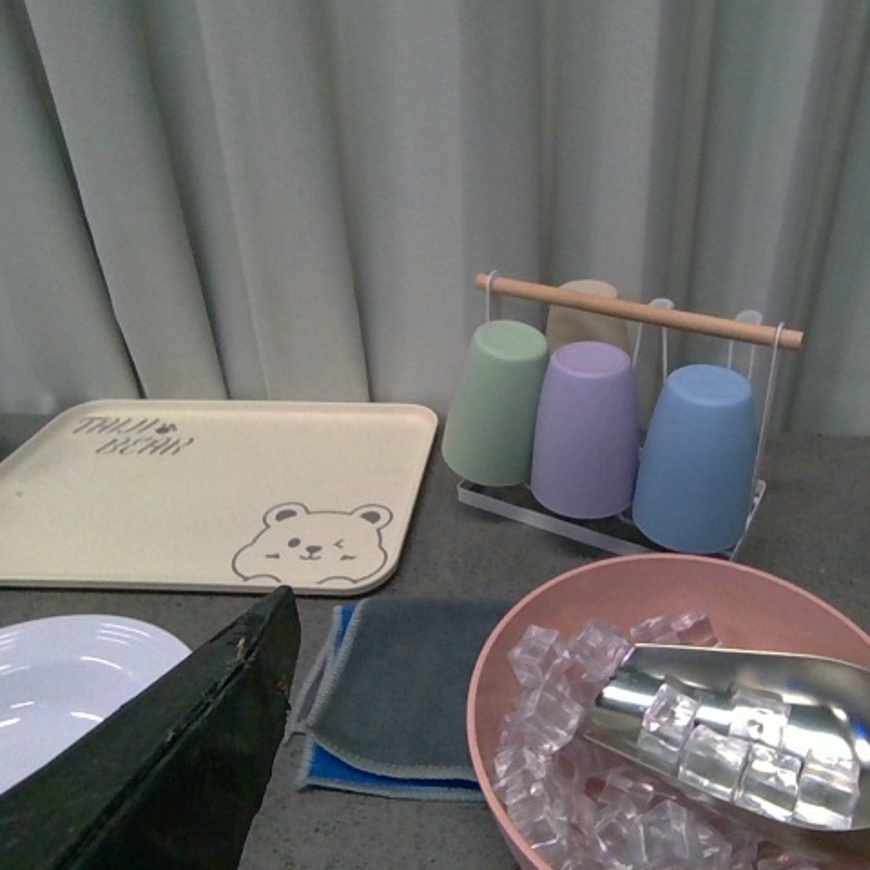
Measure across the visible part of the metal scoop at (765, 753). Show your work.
Actual span ≈ 8.0 cm
Edge pixels: (734, 816), (814, 656)
Span in pixels = sqrt((814 - 734)^2 + (816 - 656)^2) = 179 px
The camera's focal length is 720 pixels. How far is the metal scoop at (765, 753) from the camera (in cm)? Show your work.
Distance from the camera = focal length * actual span / span in pixels = 720 * 8.0 / 179 = 32.2 cm
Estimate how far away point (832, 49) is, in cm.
55.3
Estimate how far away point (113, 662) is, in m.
0.431
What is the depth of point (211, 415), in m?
0.737
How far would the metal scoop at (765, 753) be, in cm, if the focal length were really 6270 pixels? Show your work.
Distance from the camera = focal length * actual span / span in pixels = 6270 * 8.0 / 179 = 280.2 cm
